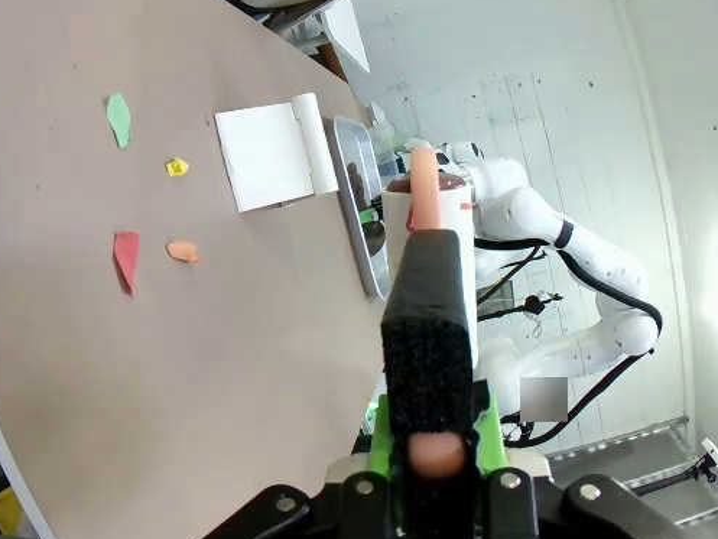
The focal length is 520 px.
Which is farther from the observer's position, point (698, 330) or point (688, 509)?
point (698, 330)

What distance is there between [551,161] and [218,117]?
12.344ft

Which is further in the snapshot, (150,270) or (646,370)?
(646,370)

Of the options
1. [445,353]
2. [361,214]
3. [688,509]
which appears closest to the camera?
[445,353]

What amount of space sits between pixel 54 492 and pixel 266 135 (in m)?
0.40

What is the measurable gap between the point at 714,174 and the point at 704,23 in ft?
3.05

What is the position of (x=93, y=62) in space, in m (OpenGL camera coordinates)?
(-0.189, 0.144, -0.316)

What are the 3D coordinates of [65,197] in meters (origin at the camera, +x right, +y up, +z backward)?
(-0.175, 0.043, -0.276)

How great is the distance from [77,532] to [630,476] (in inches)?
169.29

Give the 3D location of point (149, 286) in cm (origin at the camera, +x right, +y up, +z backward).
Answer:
(-14.6, -1.2, -34.4)

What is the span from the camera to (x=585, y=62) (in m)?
3.60

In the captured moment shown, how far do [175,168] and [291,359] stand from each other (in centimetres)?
24.4

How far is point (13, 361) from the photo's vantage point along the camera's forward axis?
214mm

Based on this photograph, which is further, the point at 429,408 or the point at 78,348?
the point at 78,348

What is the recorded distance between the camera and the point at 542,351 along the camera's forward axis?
43.76 inches

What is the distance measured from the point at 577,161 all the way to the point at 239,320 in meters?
3.85

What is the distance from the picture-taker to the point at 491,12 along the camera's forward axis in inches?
147.75

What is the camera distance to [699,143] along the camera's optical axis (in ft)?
8.96

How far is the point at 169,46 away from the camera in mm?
429

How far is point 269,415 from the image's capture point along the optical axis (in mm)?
471

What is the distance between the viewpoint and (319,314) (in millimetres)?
682

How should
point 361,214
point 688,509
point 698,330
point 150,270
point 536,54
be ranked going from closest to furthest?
1. point 150,270
2. point 361,214
3. point 688,509
4. point 698,330
5. point 536,54

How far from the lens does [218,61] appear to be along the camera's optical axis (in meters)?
0.53
